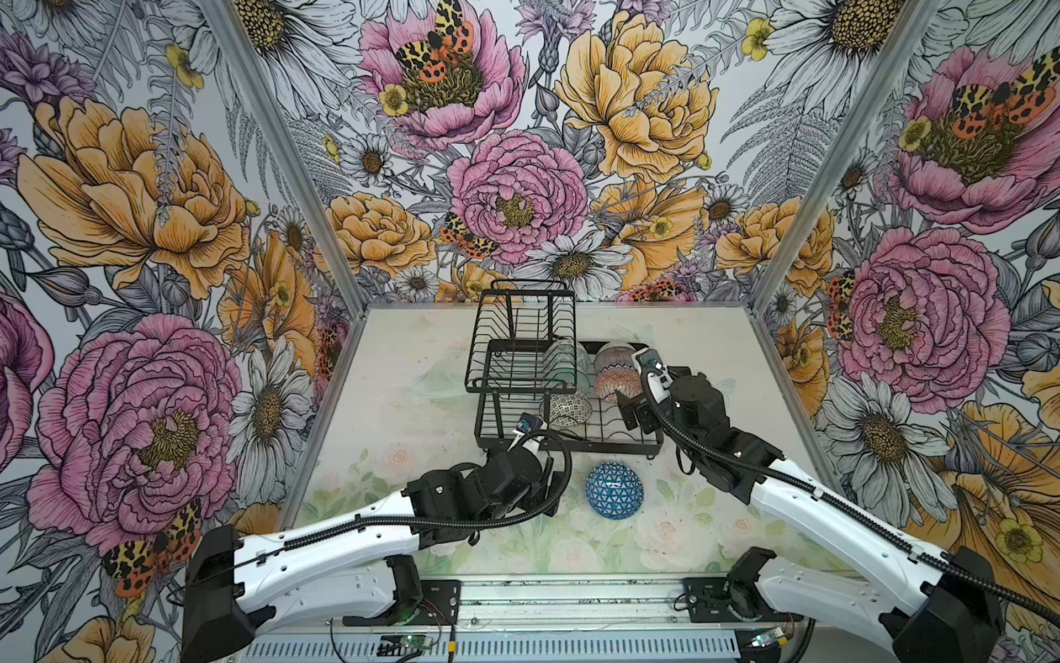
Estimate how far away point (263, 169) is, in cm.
85.5
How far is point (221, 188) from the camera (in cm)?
74.0
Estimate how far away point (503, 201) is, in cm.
102.3
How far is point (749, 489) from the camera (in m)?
0.537
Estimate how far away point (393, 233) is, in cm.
109.0
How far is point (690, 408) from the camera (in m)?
0.574
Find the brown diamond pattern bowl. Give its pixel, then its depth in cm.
(571, 408), 99.1 cm
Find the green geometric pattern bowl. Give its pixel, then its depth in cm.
(570, 362), 79.1 cm
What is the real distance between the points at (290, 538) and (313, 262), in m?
0.781
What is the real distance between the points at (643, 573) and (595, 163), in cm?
86.4
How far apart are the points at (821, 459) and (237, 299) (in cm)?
129.1
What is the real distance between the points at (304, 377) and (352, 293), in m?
0.301
